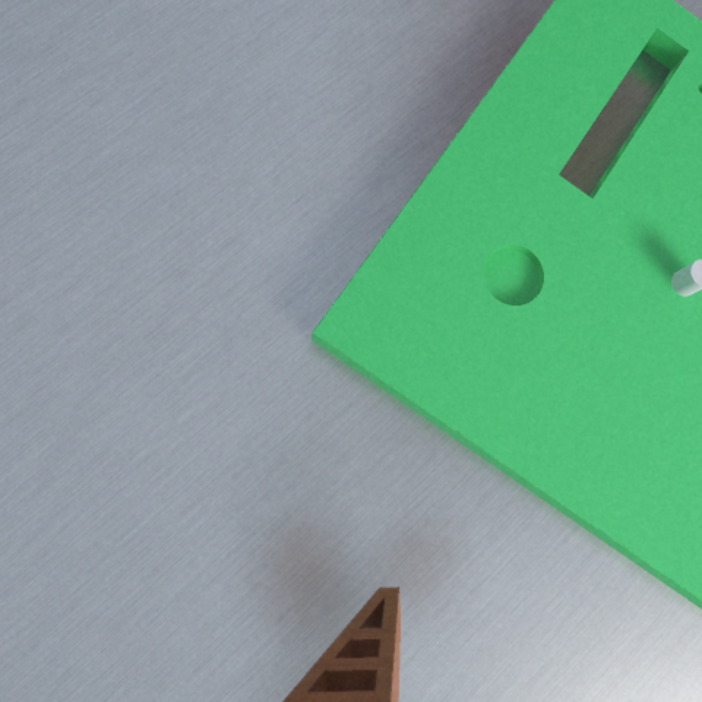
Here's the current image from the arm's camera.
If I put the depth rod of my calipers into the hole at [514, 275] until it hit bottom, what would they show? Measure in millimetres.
6 mm.
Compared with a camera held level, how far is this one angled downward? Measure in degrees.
79°.
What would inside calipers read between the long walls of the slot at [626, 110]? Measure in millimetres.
18 mm.
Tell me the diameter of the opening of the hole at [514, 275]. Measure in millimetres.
25 mm.
